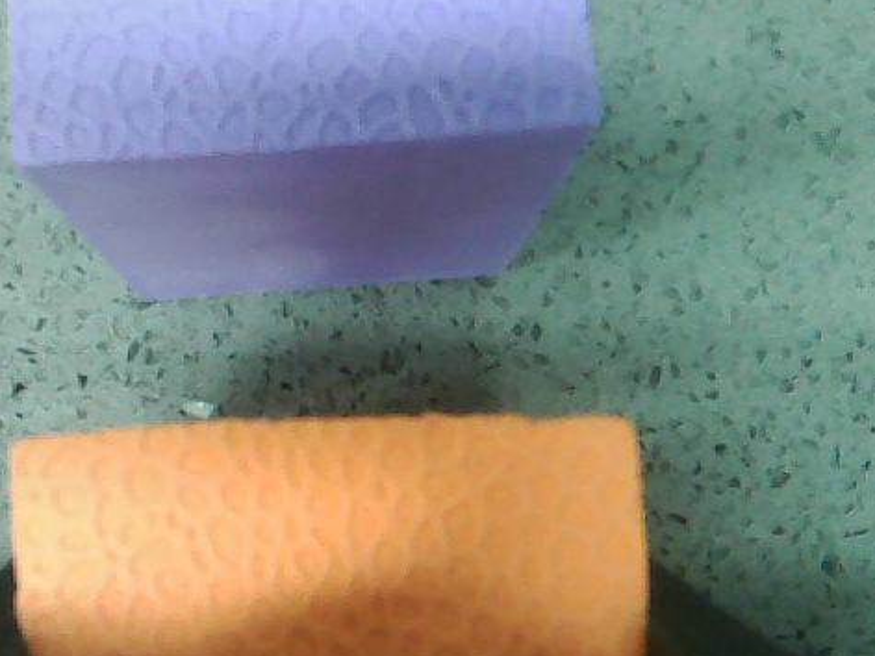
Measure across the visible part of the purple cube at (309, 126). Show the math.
Actual span ≈ 5.9 cm
Edge pixels: (13, 126), (594, 126)
Span in pixels = 594 - 13 = 581 px
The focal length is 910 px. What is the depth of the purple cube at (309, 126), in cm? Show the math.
Distance = focal length * actual span / span in pixels = 910 * 5.9 / 581 = 9.2 cm
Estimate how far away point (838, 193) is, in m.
0.150
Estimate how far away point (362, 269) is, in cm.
14.0
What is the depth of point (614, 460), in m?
0.086
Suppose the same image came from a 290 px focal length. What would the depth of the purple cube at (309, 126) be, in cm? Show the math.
Distance = focal length * actual span / span in pixels = 290 * 5.9 / 581 = 2.9 cm
